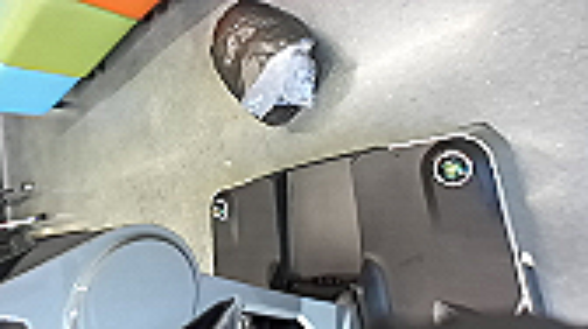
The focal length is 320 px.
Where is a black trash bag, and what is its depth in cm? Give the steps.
Pixel: (264, 43)
Endpoints: (230, 84), (308, 31)
Span in the image = √((308 - 230)² + (84 - 31)²) = 94 px
Real span ≈ 24.9 cm
Distance from the camera = focal length × real span / span in the image = 320 × 24.9 / 94 = 84.8 cm
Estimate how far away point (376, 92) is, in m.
0.843
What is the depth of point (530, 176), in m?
0.655
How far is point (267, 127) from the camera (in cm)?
105.7
